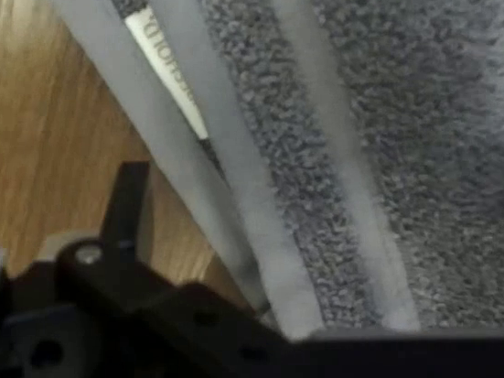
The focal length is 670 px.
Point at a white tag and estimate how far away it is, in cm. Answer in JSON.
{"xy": [143, 20], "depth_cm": 18.1}
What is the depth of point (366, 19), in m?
0.172
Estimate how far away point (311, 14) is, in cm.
17.2
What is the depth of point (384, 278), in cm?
19.5
